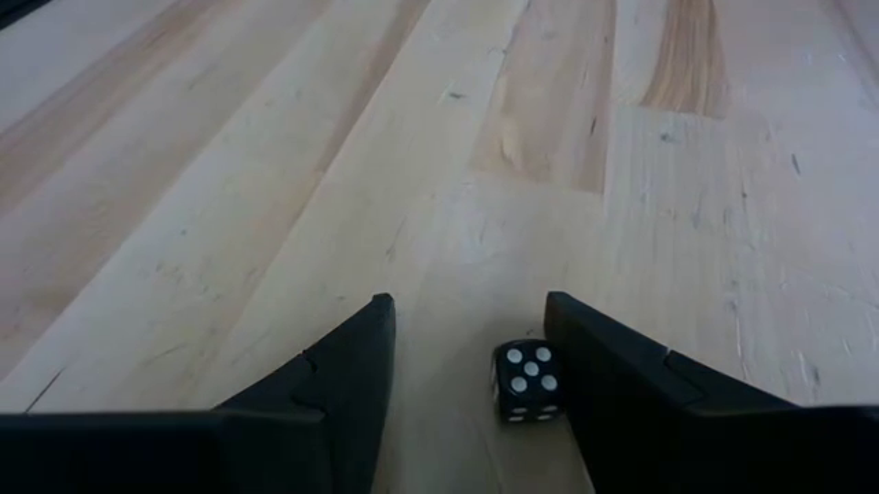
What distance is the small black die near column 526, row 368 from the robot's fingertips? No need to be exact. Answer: Around 0.02m, I'd say.
